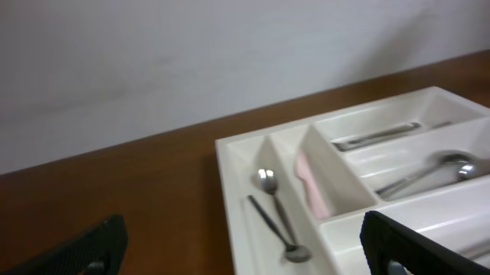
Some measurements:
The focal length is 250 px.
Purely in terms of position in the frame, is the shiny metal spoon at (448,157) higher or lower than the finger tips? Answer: In the frame, the shiny metal spoon at (448,157) appears higher than the finger tips.
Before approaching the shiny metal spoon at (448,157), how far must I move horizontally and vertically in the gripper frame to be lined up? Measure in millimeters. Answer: You'd move 307 mm to the right and 119 mm down.
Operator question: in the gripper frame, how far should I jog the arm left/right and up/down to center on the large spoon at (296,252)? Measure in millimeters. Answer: To line the gripper up with the large spoon at (296,252) in its own frame, it should move 60 mm to the right and 176 mm down.
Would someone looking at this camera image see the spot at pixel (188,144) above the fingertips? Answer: Yes.
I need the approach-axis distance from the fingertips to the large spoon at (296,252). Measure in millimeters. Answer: 131 mm.
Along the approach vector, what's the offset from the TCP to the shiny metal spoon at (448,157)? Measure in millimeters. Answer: Approx. 252 mm.
